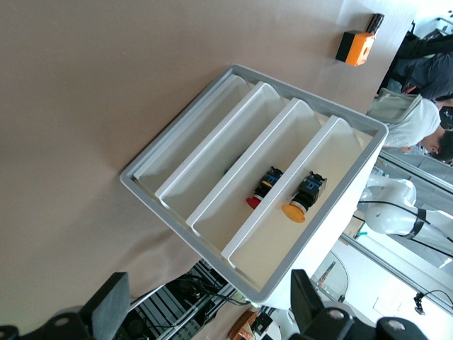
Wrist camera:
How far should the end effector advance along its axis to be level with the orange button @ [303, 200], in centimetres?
25.9cm.

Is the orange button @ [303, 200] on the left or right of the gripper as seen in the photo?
Right.

